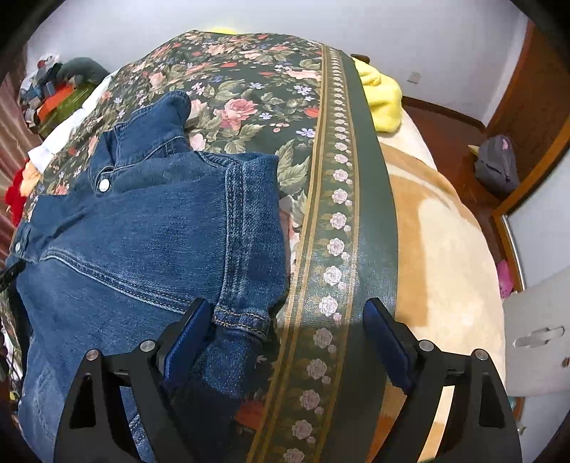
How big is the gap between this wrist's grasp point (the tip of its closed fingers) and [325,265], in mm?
31

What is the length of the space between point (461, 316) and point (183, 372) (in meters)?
0.17

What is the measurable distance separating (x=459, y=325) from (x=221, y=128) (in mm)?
287

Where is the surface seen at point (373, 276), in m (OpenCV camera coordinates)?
(0.051, 0.022, 0.122)

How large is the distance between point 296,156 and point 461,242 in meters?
0.16

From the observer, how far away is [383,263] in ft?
0.41

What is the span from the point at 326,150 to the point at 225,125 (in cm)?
12.6

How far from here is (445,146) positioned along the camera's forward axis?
104.0 centimetres

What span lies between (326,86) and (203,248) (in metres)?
0.28

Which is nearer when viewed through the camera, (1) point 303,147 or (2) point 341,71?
(1) point 303,147

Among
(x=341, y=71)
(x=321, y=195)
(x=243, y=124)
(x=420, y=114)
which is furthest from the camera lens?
(x=420, y=114)

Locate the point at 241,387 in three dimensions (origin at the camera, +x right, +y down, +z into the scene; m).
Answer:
(-0.023, 0.073, 0.089)

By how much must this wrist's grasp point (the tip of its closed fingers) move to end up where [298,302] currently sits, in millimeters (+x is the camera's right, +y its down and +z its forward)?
(5, 0, -4)

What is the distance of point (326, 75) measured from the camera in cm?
26.5

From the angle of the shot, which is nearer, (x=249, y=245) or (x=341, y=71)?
(x=249, y=245)

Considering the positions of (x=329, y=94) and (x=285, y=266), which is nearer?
(x=285, y=266)

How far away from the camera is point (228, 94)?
23.0 centimetres

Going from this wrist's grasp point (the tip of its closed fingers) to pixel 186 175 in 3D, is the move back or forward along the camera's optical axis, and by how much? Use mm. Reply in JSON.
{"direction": "forward", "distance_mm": 22}

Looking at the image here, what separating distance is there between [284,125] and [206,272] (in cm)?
16.1

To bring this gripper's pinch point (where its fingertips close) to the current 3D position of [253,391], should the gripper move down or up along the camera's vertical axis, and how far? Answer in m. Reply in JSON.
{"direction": "down", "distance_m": 0.049}

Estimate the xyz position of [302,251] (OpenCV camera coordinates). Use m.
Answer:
(0.010, 0.007, 0.140)

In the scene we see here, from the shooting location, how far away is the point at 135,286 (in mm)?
104

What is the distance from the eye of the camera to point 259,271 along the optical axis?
0.383 ft

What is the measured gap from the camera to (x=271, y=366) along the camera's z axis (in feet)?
0.36

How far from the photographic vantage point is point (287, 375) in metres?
0.10

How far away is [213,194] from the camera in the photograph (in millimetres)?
127

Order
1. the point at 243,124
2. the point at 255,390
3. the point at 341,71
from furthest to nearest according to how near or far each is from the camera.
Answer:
the point at 341,71 → the point at 243,124 → the point at 255,390
